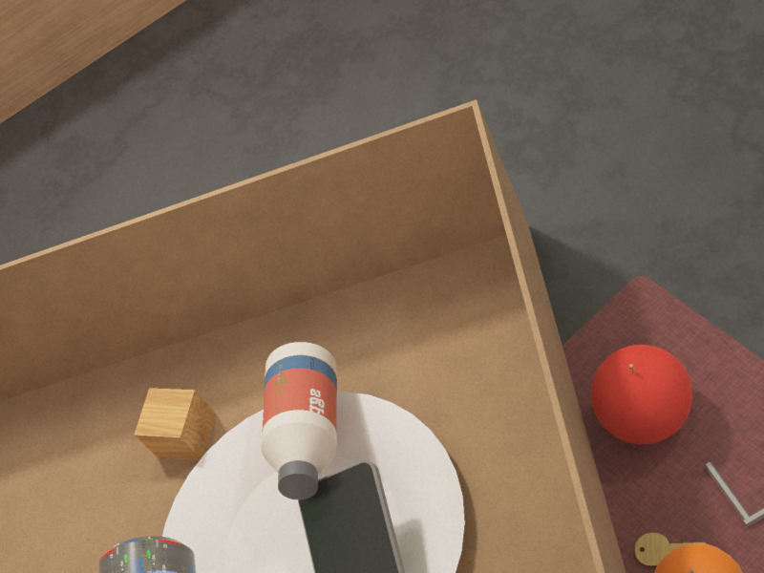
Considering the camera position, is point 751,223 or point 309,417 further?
point 751,223

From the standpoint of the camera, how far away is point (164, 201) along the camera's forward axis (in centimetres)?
132.7

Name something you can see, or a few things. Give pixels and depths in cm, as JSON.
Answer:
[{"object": "hex key", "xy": [732, 498], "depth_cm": 97.6}, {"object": "block", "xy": [175, 424], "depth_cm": 111.8}]

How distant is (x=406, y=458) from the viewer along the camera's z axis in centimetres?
106.9

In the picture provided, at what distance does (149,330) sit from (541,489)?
38.5 centimetres

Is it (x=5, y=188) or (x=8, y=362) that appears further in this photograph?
(x=5, y=188)

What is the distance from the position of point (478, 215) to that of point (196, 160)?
0.339 metres

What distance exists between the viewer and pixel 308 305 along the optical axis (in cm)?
119.6

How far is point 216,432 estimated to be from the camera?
115.5 cm

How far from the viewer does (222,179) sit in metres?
1.318

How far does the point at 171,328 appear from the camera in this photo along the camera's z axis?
120.3cm

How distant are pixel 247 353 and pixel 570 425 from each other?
14.62 inches

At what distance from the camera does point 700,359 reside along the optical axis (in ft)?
3.441

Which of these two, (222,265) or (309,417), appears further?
(222,265)

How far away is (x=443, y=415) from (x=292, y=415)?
13.2cm

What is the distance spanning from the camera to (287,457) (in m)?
1.019

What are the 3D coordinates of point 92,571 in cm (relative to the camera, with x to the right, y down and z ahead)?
(-23.8, 23.5, 112.0)

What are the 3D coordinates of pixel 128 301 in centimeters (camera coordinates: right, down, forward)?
(-21.6, 1.3, 116.2)
